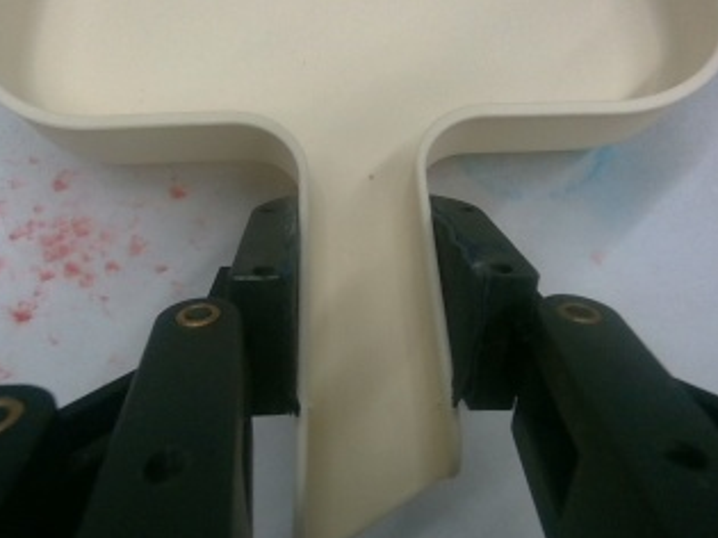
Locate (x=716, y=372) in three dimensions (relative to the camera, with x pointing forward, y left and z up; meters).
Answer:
(0.127, -0.090, -0.026)

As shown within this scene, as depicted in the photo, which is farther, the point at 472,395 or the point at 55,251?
the point at 55,251

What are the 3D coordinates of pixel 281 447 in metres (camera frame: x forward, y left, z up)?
(0.116, 0.018, -0.042)

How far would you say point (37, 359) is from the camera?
0.404ft

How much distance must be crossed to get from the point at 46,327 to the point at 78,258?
0.019m

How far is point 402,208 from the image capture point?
10.8 cm

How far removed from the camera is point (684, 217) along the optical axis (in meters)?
0.136

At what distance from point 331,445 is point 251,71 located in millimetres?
87

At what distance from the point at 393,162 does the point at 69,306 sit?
3.59 inches

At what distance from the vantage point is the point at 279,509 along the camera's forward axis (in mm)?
117

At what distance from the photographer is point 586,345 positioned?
2.56 inches

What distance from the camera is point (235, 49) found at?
0.119 m

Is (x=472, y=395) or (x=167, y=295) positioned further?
(x=167, y=295)

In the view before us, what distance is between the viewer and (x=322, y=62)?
4.67 inches

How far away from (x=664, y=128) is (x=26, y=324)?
0.593ft

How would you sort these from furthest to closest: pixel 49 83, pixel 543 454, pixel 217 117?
pixel 49 83, pixel 217 117, pixel 543 454

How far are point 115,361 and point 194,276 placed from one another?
0.029 meters

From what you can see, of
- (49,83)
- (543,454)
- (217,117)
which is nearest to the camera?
(543,454)

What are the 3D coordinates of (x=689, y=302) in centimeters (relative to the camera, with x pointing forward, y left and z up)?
(13.1, -8.5, -0.9)

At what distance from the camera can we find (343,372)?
9.6 centimetres

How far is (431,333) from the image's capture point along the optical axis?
0.318ft

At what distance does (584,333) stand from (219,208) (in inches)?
3.84

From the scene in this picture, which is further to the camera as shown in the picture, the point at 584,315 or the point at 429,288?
the point at 429,288
